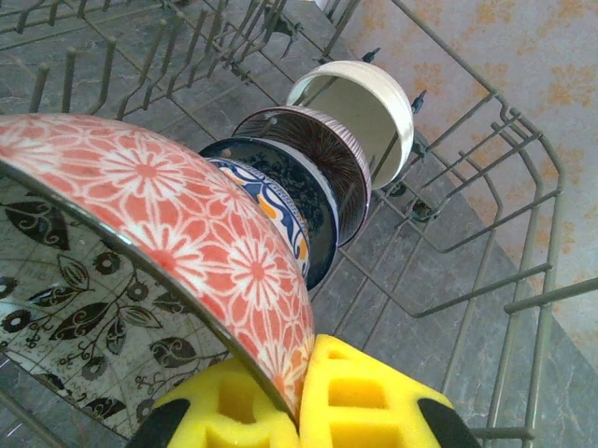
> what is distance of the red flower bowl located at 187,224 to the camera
approx. 6.4 centimeters
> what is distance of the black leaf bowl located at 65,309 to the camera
approx. 13.1 centimeters
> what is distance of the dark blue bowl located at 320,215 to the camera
approx. 20.0 centimeters
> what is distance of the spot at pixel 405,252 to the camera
approx. 40.0 centimeters
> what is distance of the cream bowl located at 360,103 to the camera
approx. 30.0 centimeters
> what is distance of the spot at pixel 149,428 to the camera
approx. 5.5 centimeters
